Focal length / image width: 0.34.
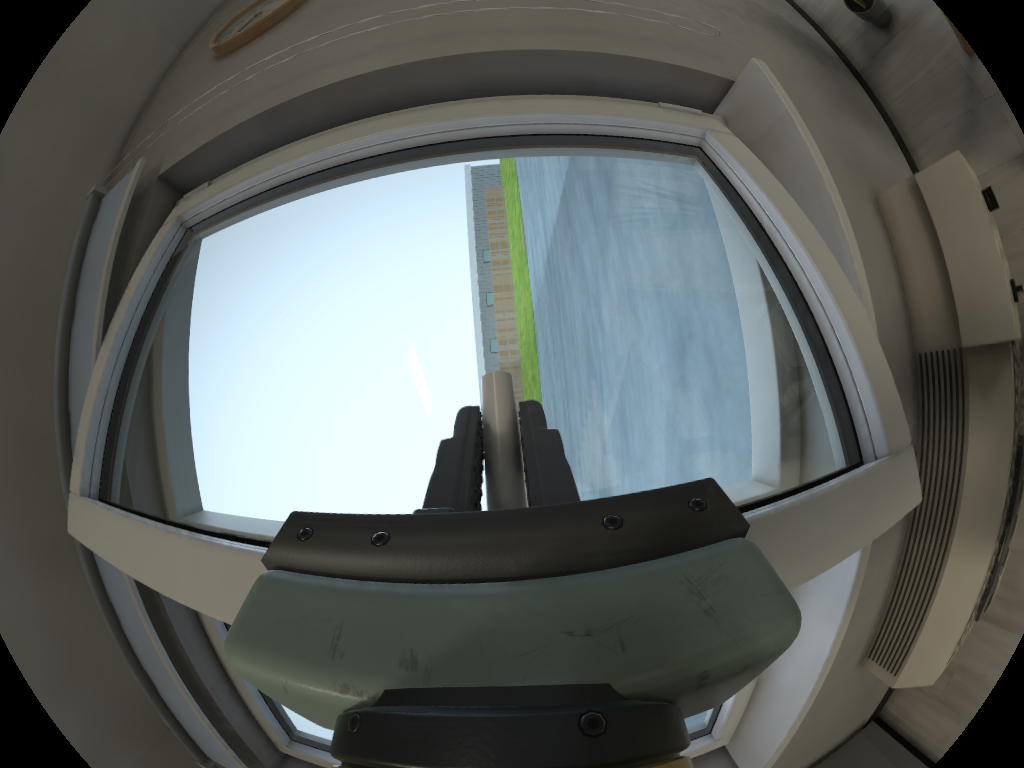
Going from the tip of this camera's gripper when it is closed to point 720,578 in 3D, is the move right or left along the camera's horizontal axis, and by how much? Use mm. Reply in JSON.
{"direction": "right", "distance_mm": 43}

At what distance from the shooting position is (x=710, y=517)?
0.062m

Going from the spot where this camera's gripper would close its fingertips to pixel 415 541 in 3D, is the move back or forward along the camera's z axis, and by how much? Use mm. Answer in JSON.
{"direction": "back", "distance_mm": 97}

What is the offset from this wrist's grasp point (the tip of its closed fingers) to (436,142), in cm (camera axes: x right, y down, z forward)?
(-10.1, -35.6, 22.8)

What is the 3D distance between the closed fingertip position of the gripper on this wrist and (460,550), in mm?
101

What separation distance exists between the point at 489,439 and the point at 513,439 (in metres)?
0.010

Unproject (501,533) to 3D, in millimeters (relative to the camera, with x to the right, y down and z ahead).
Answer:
(-2, 31, 67)

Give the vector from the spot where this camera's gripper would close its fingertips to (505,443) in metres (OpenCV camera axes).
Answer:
(0.002, 0.007, -0.022)

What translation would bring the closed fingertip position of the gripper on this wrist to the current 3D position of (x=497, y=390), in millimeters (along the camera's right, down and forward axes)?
(-1, -15, -12)

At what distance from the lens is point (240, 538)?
0.197 m

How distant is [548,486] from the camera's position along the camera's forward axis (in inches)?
3.88

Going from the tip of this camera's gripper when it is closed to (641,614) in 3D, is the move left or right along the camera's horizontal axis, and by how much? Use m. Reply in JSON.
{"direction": "right", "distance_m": 0.026}

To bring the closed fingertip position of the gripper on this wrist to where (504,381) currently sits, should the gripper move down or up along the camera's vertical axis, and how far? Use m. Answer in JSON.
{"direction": "up", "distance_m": 0.019}

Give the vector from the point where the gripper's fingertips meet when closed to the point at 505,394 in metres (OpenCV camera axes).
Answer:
(0.002, -0.013, -0.012)

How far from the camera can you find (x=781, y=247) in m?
0.294

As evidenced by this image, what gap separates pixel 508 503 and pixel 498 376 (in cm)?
5.6

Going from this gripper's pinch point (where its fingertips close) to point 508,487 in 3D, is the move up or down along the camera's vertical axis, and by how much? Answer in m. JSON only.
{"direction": "down", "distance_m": 0.023}

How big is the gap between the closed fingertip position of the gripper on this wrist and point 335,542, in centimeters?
10.6

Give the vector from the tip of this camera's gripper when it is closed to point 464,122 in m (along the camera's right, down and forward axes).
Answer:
(-0.059, -0.371, 0.204)

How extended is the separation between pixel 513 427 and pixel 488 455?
0.016m
